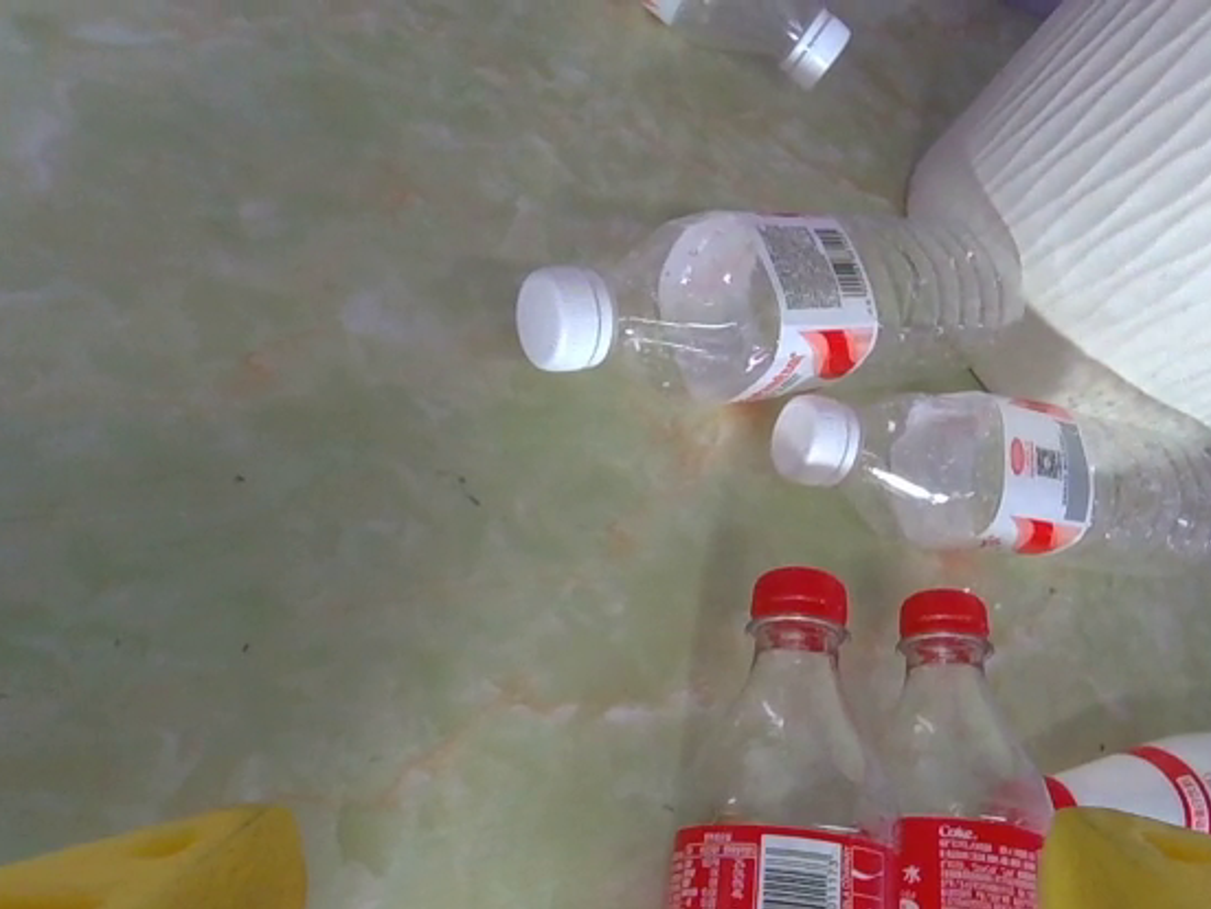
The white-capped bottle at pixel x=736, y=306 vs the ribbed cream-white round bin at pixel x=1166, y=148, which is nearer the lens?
the white-capped bottle
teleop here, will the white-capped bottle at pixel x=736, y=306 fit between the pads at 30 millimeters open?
no
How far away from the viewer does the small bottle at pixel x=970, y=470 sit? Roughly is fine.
32 centimeters
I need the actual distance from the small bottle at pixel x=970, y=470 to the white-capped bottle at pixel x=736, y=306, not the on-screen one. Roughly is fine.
11 centimeters
